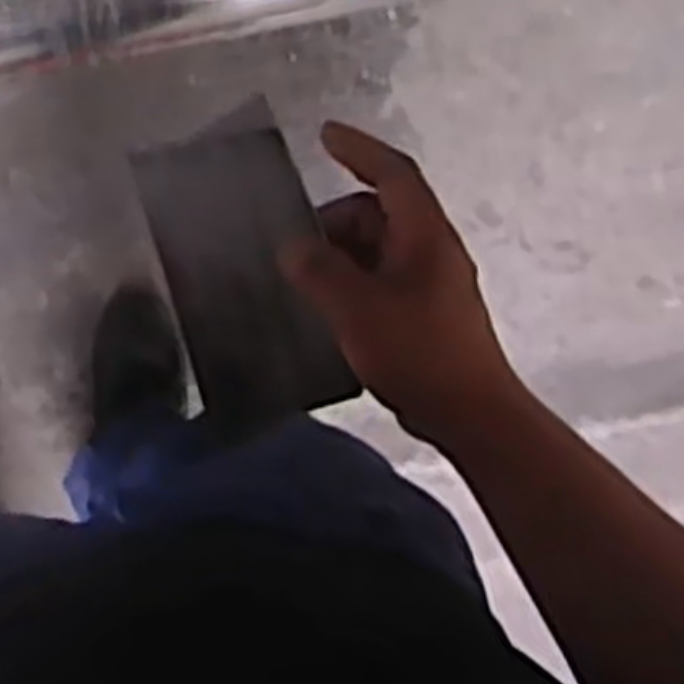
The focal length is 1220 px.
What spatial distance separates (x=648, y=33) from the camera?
1411 mm

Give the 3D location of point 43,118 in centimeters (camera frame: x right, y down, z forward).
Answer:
(-31.9, -24.0, 127.1)

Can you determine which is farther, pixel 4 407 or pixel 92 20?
pixel 4 407

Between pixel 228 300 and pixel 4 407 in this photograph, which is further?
pixel 4 407

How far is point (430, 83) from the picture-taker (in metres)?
1.378

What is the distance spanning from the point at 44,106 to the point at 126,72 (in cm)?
10.2

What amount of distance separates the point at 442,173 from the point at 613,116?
0.205m

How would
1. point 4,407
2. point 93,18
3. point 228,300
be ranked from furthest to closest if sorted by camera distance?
point 4,407
point 93,18
point 228,300

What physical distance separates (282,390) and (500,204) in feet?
2.859

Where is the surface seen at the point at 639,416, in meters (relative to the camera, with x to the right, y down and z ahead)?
(0.338, 0.081, 1.484)

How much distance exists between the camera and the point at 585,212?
4.689 ft

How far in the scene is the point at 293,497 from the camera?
0.650 metres

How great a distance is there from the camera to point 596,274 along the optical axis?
4.757 ft

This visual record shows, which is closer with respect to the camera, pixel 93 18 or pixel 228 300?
pixel 228 300

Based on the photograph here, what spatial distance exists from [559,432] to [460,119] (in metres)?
0.915

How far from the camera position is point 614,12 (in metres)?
1.398

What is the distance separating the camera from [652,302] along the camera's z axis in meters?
1.473

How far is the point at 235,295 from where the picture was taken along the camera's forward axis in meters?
0.571

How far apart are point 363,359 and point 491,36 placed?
947 mm

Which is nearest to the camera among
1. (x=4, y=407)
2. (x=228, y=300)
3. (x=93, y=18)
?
(x=228, y=300)

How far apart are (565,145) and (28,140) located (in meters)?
0.599

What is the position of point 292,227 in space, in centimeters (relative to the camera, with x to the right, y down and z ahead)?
(-2.3, -5.3, 56.0)

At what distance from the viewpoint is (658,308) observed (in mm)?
1472
